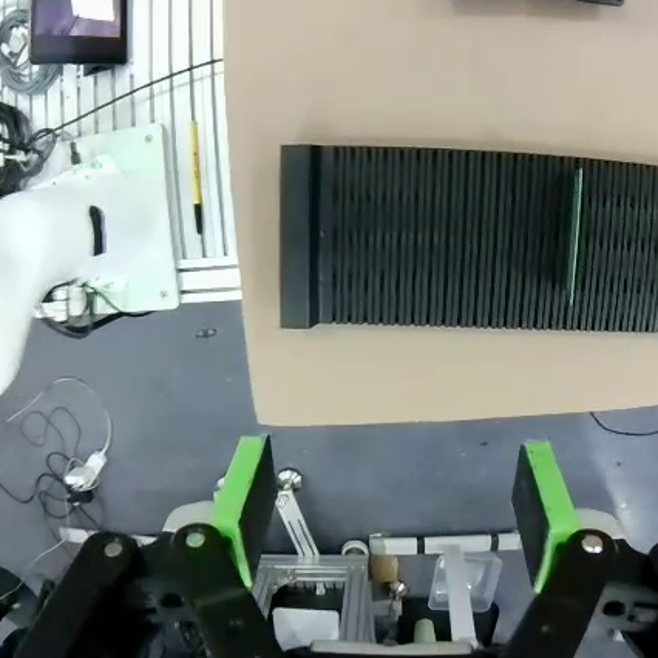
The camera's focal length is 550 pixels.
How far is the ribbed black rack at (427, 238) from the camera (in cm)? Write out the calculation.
Real span ≈ 17.6 cm
Edge pixels: (510, 328), (514, 153)
Apparent span = √((514 − 510)² + (328 − 153)²) = 175 px
Depth = focal length × real span ÷ apparent span = 550 × 17.6 ÷ 175 = 55.3 cm
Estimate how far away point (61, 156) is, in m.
0.645
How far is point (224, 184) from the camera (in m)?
0.682
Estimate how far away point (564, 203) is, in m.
0.525
